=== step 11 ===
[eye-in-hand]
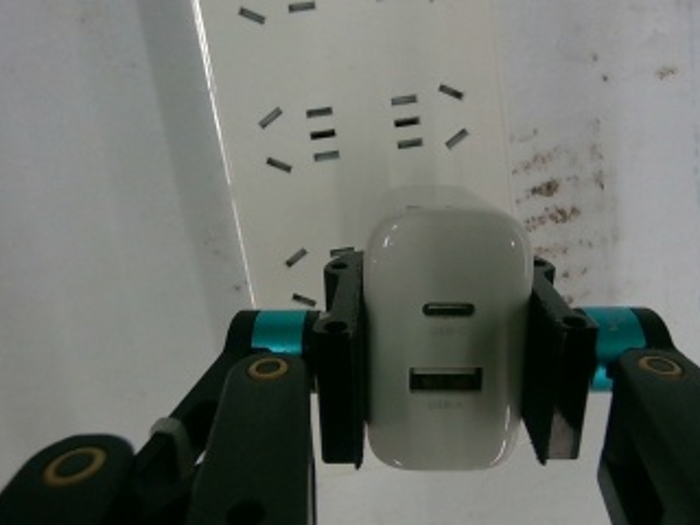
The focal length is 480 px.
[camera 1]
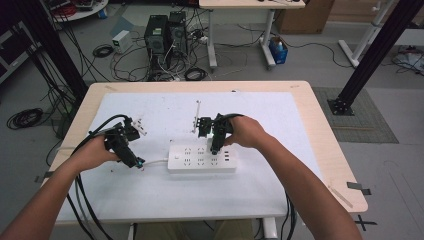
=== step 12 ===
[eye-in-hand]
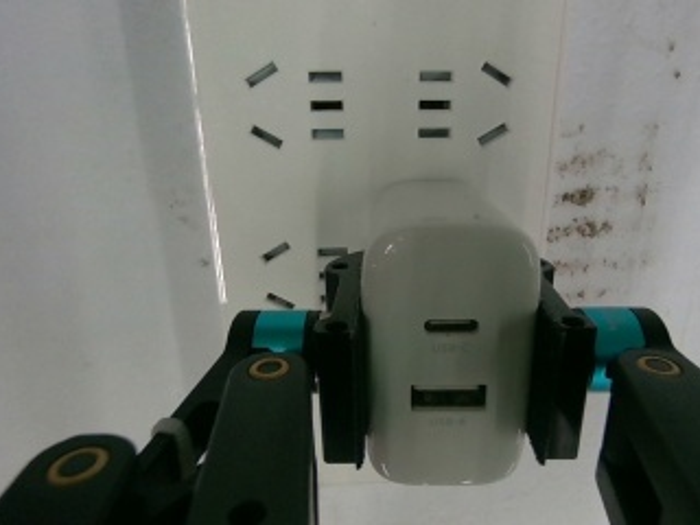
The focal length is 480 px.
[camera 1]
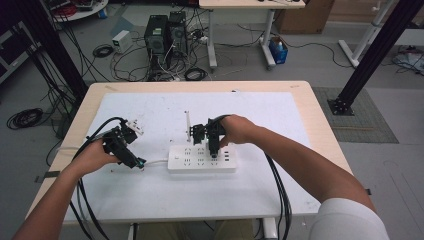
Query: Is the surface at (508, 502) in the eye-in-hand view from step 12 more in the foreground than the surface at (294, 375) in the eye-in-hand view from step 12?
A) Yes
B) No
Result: B)
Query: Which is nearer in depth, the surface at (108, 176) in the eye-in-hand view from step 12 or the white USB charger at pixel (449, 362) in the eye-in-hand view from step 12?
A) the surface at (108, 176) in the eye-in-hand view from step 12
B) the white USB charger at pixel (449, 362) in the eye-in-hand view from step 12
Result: B)
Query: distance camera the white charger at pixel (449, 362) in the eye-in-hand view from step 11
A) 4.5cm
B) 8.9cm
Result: B)
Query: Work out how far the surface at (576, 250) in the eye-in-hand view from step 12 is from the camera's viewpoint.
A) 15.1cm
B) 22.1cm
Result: A)
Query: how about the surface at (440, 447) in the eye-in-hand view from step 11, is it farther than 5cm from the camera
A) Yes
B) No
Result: A)
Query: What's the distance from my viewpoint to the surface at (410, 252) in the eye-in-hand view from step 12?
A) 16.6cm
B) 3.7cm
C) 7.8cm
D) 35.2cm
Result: C)
